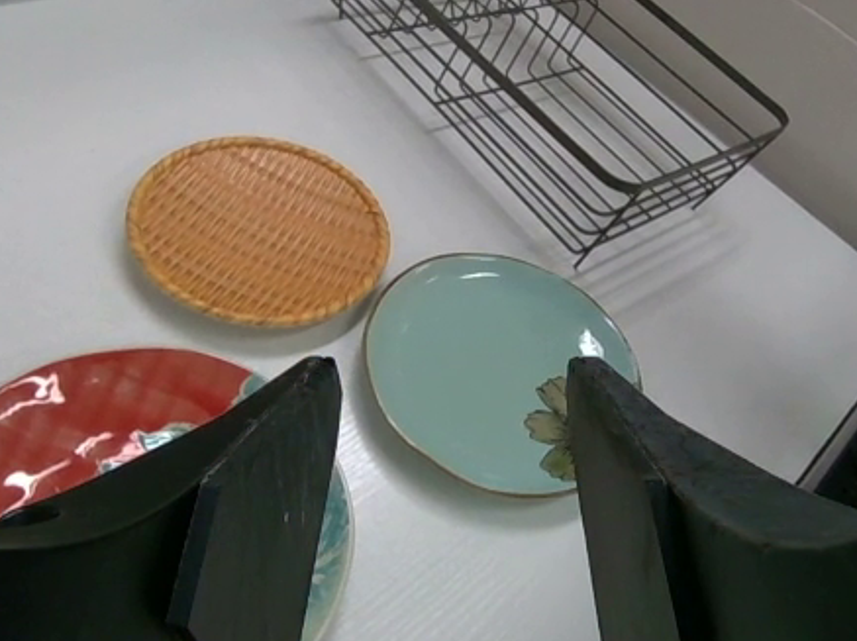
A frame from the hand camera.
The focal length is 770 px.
The side of the image the red plate at (77, 416) must move toward to reach the dish rack at (597, 106) is the right.
Pushing the tan plate at (257, 230) to the dish rack at (597, 106) moves it, in depth from the camera, farther
Vertical direction of the tan plate at (257, 230) from the dish rack at (597, 106) in the frame: down
In terms of distance from the viewer, the green plate at (475, 338) is, compared with the dish rack at (597, 106), closer.
The dish rack at (597, 106) is the target; the vertical direction the red plate at (77, 416) needs to travel in the image is up.
